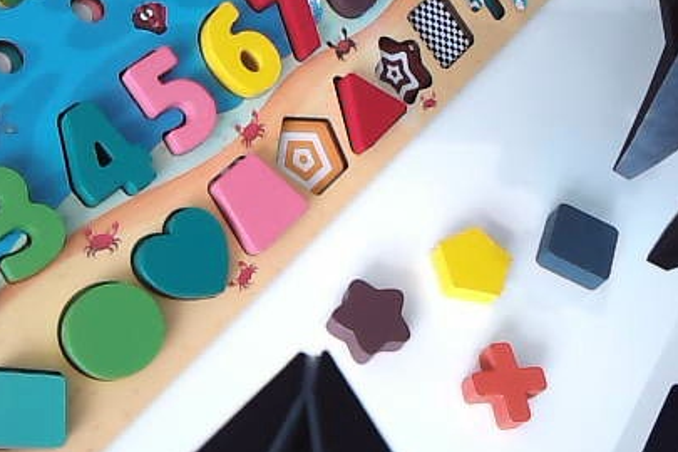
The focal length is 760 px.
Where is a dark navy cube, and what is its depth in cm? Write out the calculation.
Location: (576, 248)
Endpoints: (544, 229), (611, 263)
Size in pixels = √((611 - 544)² + (263 - 229)²) = 75 px
Physical size ≈ 3.6 cm
Depth = focal length · physical size / size in pixels = 760 · 3.6 / 75 = 36.5 cm
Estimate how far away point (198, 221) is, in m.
0.308
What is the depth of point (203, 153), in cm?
32.0
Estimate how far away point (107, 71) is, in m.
0.306
